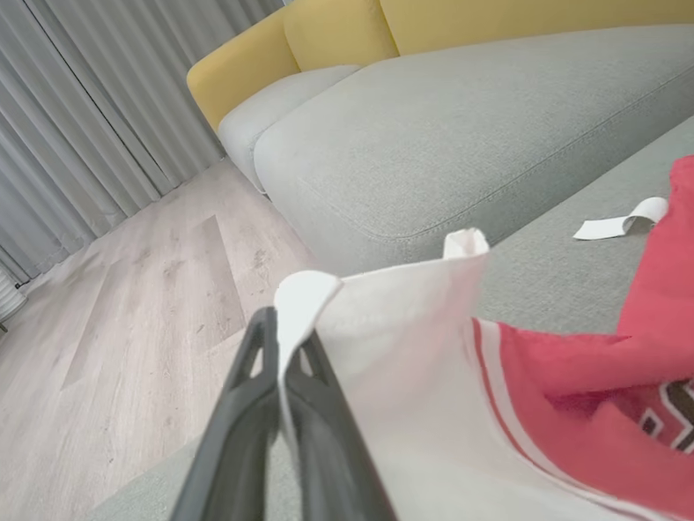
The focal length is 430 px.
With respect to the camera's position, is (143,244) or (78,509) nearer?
(78,509)

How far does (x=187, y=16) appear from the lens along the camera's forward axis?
297.1 cm

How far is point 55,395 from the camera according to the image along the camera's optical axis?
1305 millimetres

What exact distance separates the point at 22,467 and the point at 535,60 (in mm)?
1517

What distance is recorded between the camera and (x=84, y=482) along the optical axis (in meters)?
0.88

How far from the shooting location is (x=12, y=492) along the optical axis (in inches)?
37.95

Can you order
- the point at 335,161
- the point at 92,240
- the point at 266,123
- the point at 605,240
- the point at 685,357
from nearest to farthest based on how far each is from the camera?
the point at 685,357 < the point at 605,240 < the point at 335,161 < the point at 266,123 < the point at 92,240

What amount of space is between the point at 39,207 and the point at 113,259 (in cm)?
117.1

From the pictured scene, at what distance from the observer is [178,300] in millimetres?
1500

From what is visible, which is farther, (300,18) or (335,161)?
(300,18)

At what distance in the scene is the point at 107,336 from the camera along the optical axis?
151.1 cm

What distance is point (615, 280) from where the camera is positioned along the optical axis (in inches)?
10.88

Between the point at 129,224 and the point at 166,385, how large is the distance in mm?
2271

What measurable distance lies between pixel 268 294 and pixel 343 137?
55.8 cm

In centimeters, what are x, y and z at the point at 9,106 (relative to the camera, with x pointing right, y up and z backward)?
(-234.8, 109.8, -269.7)

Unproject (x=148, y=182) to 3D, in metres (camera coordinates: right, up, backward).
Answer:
(-1.553, 0.618, -3.215)

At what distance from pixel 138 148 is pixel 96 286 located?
1433mm

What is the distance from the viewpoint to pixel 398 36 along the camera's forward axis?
1432mm

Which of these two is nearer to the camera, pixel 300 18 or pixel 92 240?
pixel 300 18

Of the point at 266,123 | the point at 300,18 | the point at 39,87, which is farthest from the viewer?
the point at 39,87

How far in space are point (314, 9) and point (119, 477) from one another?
6.185ft

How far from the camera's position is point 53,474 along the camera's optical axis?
37.51 inches

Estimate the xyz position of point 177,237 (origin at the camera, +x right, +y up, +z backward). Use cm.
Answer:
(-87.8, 12.3, -214.2)
